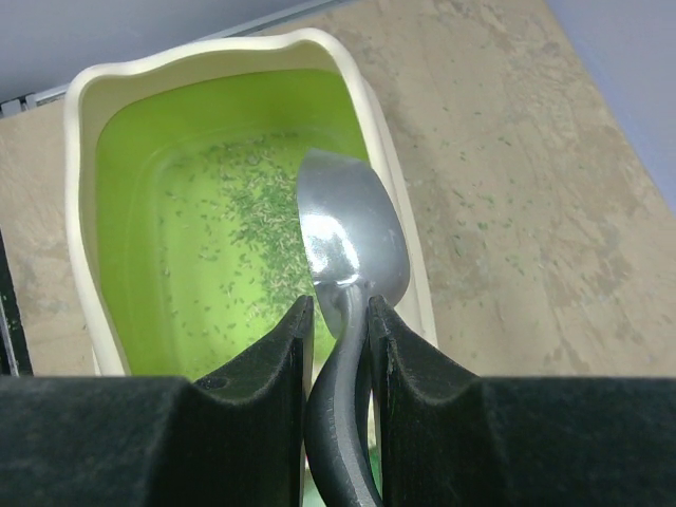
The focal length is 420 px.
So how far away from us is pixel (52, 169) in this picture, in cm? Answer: 46.9
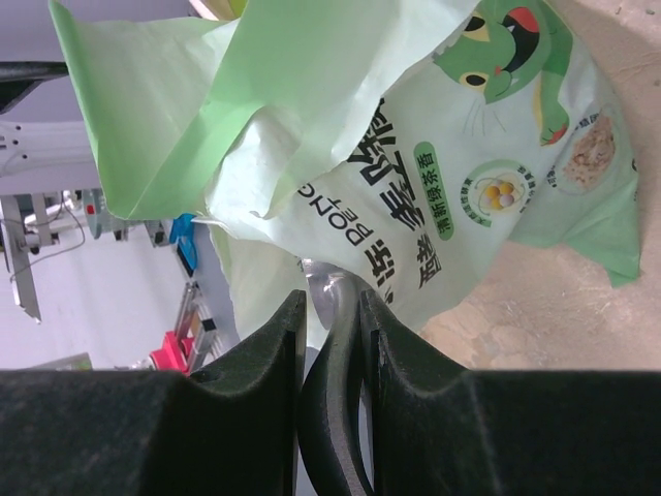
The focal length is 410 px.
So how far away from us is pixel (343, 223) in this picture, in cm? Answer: 15.5
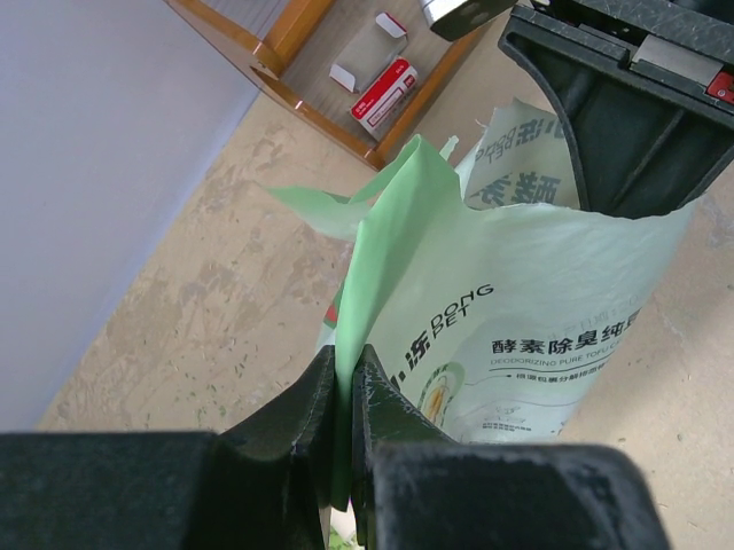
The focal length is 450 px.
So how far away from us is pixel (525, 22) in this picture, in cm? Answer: 17.9
